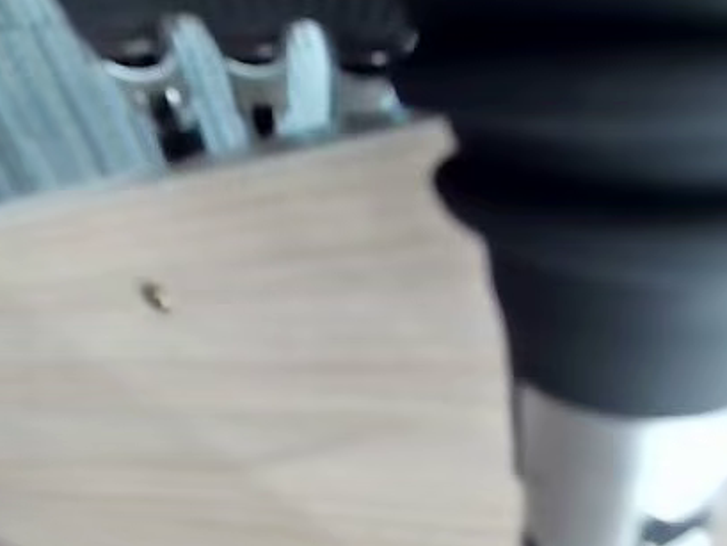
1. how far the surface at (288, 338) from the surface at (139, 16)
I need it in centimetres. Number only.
8.3
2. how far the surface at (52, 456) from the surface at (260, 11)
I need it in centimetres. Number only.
21.4
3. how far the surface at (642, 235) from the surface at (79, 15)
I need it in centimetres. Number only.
7.4
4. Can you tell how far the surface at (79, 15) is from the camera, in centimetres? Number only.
7.2
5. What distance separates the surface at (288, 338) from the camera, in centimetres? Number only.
13.4
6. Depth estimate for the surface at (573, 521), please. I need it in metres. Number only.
0.079
